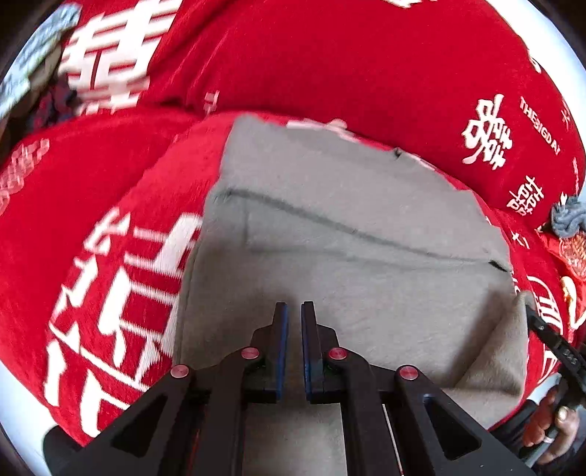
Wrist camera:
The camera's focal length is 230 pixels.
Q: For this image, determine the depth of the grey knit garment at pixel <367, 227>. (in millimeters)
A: I'd estimate 192 mm.
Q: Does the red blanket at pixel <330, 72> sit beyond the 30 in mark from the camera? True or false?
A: false
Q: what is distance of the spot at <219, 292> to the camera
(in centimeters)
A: It's roughly 14.2 cm from the lens.
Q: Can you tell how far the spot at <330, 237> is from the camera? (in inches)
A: 7.2 in.
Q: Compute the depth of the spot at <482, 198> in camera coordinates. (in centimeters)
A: Depth: 47.5 cm.
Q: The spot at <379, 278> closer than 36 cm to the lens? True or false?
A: true
